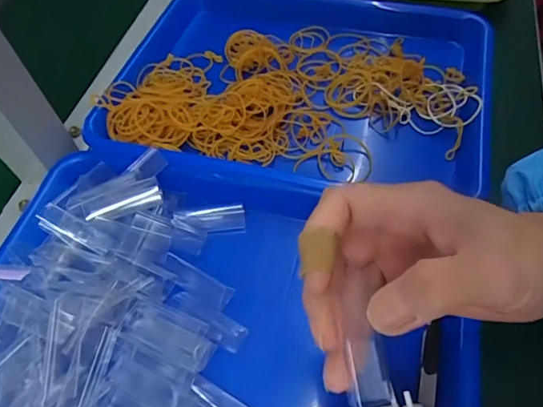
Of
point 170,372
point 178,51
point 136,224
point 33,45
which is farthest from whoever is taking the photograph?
point 33,45

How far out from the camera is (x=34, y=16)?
1.970m

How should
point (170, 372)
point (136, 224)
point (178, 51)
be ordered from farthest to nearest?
point (178, 51) → point (136, 224) → point (170, 372)

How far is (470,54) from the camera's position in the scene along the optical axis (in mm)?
446

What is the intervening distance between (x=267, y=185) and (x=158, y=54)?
29.9 centimetres

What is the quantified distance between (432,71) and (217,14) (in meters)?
0.240

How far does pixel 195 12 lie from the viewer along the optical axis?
49.8cm

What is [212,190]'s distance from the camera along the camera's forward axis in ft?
1.162

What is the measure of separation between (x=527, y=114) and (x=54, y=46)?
6.646 feet

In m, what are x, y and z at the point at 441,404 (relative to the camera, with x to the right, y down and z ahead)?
(0.101, 0.119, 0.262)

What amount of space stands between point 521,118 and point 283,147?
0.551 metres

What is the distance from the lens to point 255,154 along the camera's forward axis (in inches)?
14.82

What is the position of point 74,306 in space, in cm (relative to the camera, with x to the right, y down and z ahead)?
(-12.7, 6.7, 29.1)

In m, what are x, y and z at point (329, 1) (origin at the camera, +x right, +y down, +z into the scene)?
(0.061, -0.212, 0.467)

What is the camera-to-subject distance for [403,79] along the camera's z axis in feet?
1.324

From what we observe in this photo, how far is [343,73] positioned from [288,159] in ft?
0.393

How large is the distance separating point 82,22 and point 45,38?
0.643ft

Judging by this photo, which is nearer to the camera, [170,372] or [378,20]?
[170,372]

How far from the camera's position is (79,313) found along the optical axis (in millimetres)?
290

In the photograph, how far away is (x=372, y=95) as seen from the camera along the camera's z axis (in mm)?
402

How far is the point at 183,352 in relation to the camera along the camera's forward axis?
0.954ft

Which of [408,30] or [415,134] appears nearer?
[415,134]

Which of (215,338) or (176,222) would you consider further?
(176,222)
